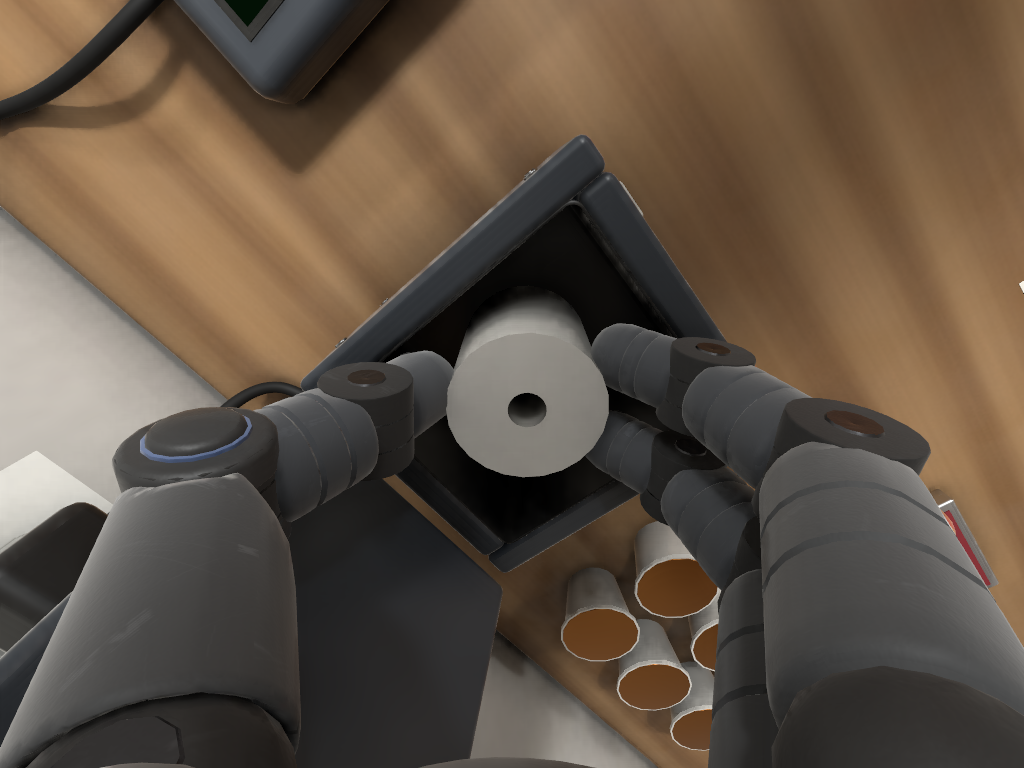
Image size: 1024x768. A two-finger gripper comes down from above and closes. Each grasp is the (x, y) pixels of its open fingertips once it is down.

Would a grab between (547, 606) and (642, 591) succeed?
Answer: Yes

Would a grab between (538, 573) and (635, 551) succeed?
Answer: No

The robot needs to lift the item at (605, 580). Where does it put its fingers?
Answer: [[546, 577], [642, 610]]

